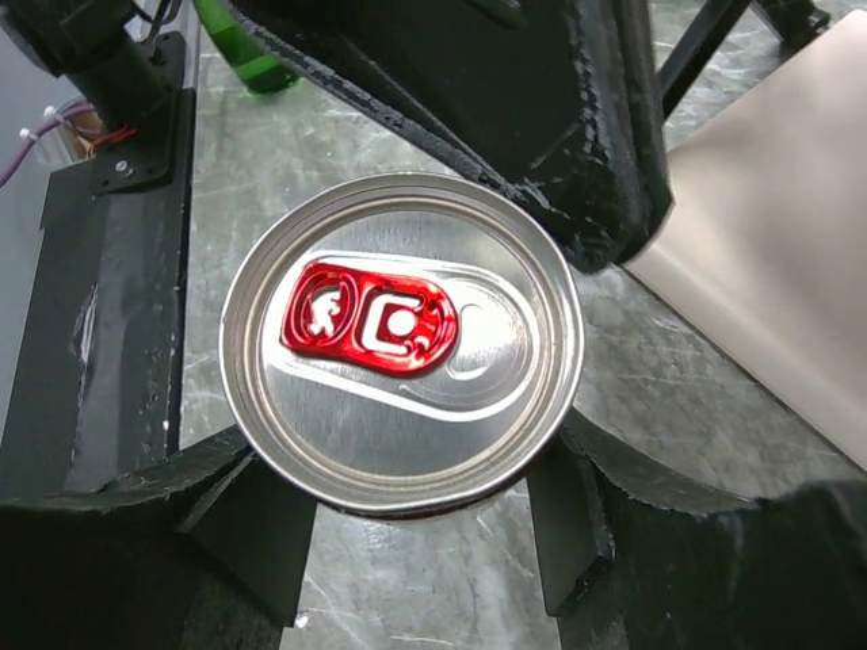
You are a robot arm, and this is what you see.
the can at (401, 331) aperture needed	0.057 metres
